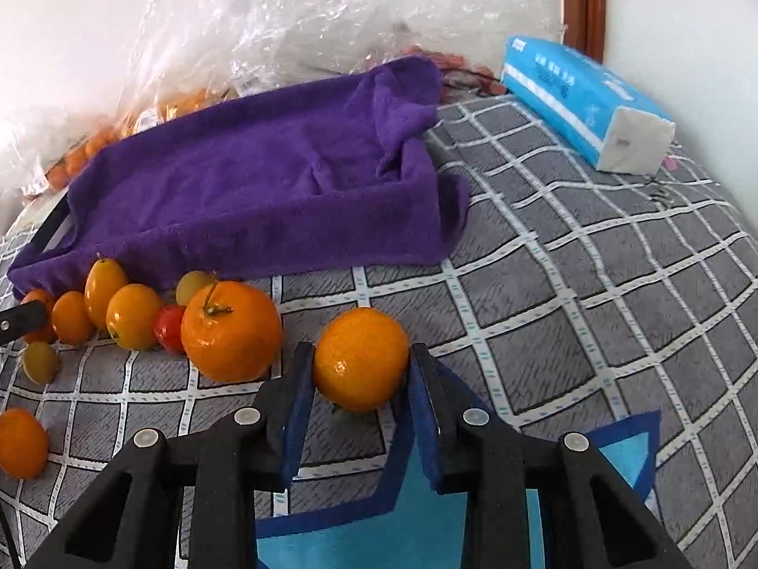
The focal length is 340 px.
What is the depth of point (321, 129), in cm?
27.0
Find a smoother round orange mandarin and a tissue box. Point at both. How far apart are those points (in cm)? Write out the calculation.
Smoother round orange mandarin: at (359, 364), depth ≈ 9.8 cm
Tissue box: at (622, 131), depth ≈ 16.3 cm
Difference in the image plane ≈ 21.2 cm
Depth difference = 16.3 - 9.8 = 6.5 cm
Total distance = √(difference in the image plane² + depth difference²) = √(21.2² + 6.5²) = 22.2 cm
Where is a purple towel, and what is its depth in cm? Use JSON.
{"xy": [314, 175], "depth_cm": 21.7}
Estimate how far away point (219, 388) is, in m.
0.131
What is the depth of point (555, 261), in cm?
13.7
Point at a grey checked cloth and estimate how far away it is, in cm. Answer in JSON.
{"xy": [589, 298], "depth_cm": 12.9}
